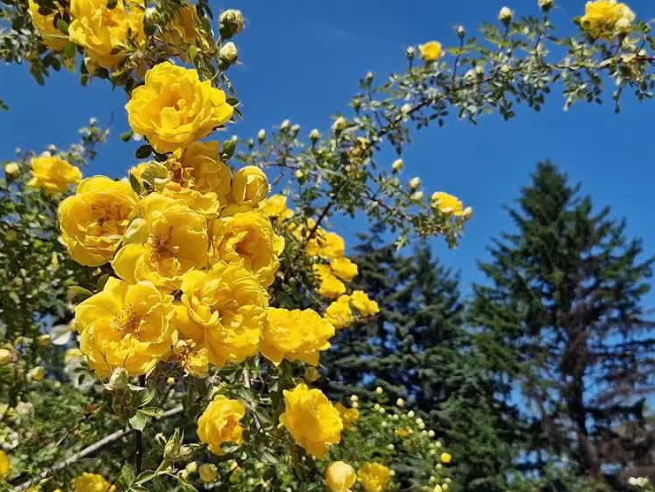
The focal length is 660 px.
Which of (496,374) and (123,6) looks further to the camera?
(496,374)

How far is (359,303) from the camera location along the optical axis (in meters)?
2.40

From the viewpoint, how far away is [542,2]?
6.50ft

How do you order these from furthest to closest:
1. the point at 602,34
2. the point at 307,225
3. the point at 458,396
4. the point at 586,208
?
the point at 586,208
the point at 458,396
the point at 307,225
the point at 602,34

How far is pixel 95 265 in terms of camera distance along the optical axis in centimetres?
77

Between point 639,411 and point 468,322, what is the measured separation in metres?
4.72

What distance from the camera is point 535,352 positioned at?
1680cm

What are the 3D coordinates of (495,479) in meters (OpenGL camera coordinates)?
(3.23, -4.48, -12.72)

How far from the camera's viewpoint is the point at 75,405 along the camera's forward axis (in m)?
2.24

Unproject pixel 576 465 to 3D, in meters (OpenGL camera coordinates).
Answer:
(5.87, -5.15, -15.55)

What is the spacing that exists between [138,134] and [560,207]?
18924 mm

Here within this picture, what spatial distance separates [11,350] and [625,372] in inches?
691

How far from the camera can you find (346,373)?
15.0m

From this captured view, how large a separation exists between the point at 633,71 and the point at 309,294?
1.18 m

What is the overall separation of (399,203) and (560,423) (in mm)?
15334

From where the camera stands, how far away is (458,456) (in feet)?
44.6

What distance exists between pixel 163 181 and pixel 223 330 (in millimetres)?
182

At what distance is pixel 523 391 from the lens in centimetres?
1607

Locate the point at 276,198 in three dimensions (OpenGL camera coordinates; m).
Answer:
(-0.13, 0.12, -1.69)

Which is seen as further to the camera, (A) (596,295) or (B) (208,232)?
(A) (596,295)

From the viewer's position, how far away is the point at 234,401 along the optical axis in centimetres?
95

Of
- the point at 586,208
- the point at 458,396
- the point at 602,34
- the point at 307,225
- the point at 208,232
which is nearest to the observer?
the point at 208,232
